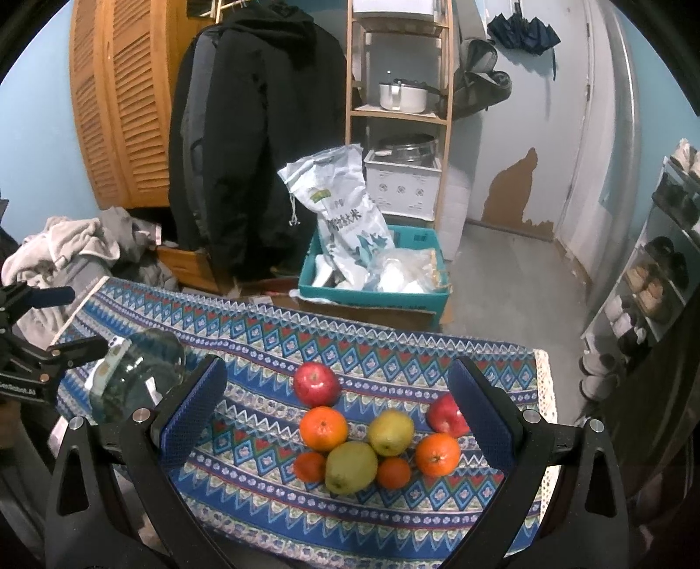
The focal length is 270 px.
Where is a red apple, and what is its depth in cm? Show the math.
Pixel: (317, 386)
Edges: (293, 384), (340, 384)
Span in the image = 340 - 293 = 47 px
Actual span ≈ 6.8 cm
Depth = focal length * actual span / span in the image = 270 * 6.8 / 47 = 39.1 cm
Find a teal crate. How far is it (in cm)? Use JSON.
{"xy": [407, 237], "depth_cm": 77.6}
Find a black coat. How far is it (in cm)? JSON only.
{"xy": [275, 105], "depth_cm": 54.5}
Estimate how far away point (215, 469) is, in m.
0.289
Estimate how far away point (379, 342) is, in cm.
45.5
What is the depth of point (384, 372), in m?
0.432
